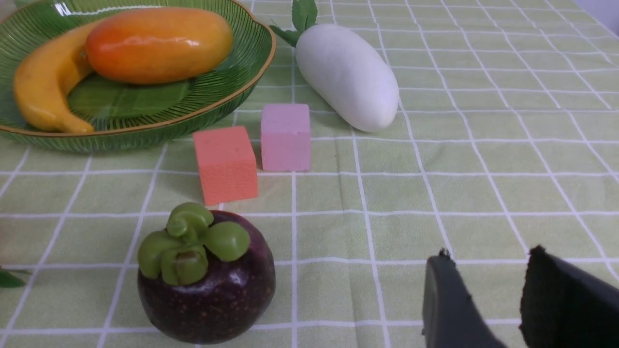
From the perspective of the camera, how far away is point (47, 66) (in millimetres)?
336

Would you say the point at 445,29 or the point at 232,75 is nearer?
the point at 232,75

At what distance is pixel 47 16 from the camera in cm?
40.5

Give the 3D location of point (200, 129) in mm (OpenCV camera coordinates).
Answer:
(-89, -39, 327)

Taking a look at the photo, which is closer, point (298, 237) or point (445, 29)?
point (298, 237)

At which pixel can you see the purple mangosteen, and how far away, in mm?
(208, 285), 190 mm

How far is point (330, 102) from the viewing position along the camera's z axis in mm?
354

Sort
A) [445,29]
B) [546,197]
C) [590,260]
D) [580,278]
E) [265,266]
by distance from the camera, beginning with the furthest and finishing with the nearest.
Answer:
[445,29] → [546,197] → [590,260] → [265,266] → [580,278]

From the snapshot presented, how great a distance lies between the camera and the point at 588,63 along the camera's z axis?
0.451 metres

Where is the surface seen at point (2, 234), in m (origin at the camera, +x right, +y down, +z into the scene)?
(-0.191, 0.031, 0.265)

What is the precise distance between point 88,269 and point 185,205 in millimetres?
90

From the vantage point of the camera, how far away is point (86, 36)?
14.79 inches

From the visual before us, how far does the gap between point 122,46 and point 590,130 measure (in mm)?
385

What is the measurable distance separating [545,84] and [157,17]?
352mm

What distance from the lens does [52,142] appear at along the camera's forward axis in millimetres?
288

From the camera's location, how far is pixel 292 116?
11.91 inches

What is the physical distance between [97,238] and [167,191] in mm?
51

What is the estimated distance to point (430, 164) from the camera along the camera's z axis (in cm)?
32.7
